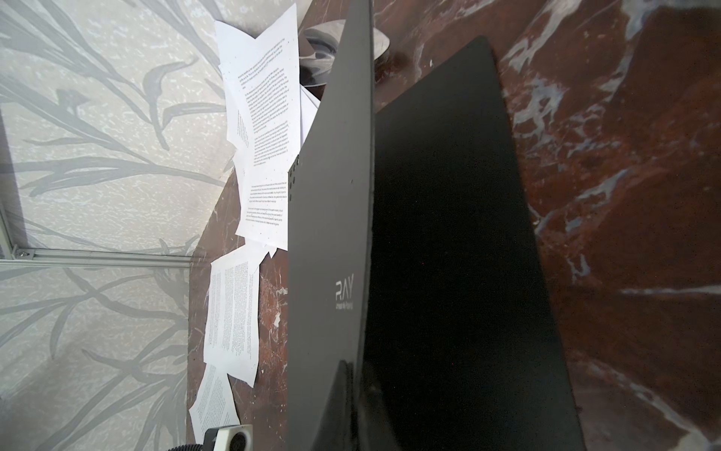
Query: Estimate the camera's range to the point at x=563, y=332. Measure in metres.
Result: 0.125
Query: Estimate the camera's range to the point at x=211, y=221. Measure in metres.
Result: 0.678
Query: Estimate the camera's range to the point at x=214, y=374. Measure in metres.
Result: 0.511
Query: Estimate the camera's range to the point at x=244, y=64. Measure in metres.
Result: 0.381
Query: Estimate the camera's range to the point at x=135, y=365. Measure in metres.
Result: 0.695
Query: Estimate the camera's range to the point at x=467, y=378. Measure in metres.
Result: 0.154
